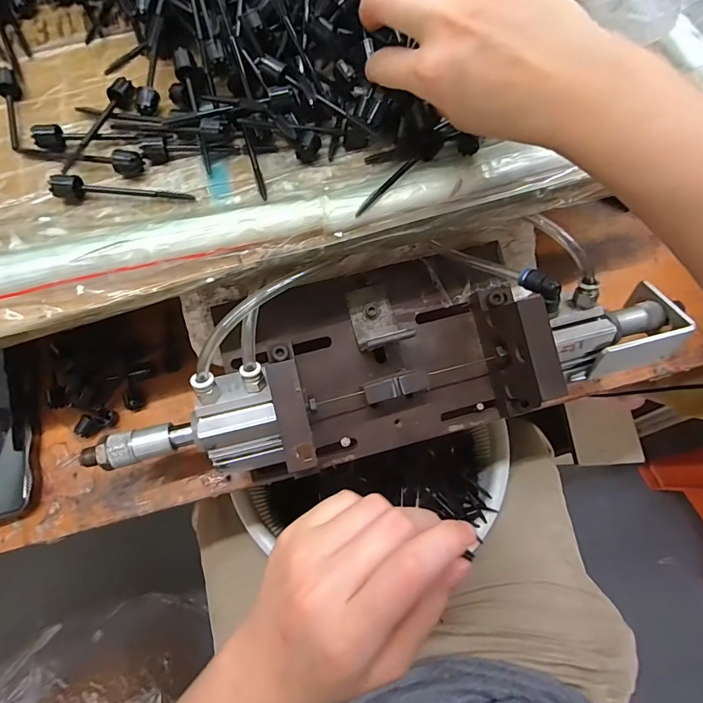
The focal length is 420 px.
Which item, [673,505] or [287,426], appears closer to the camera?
[287,426]

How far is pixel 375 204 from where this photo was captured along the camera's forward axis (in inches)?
10.10

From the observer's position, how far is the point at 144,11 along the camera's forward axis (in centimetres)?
28.5

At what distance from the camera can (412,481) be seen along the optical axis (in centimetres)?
50.6

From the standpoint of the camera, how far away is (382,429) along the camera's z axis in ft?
1.125

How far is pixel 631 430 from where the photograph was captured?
3.040 feet

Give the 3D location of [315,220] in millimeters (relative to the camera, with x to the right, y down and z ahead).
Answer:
(-22, -80, 253)

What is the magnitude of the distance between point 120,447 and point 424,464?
356mm

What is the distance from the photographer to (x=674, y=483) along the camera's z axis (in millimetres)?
994

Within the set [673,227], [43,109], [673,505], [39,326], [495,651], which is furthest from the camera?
[673,505]

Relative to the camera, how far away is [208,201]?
270mm

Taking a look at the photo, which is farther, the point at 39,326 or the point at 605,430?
the point at 605,430

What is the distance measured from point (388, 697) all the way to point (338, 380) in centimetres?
27.2

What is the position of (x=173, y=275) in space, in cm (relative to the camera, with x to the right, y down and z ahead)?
(-10.9, -4.7, 25.1)

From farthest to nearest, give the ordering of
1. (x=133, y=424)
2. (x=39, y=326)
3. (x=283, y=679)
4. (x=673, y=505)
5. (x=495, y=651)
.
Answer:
1. (x=673, y=505)
2. (x=495, y=651)
3. (x=133, y=424)
4. (x=39, y=326)
5. (x=283, y=679)

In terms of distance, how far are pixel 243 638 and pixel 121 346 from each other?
27.0cm

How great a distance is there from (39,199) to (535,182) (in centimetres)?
32.9

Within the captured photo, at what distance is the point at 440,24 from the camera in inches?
8.14

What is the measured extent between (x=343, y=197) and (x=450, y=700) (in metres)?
0.398

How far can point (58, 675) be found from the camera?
51.1 cm

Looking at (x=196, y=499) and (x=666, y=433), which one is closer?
(x=196, y=499)

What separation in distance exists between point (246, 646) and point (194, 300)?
0.244 meters

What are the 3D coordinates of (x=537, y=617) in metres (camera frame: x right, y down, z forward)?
(0.186, 0.266, 0.424)
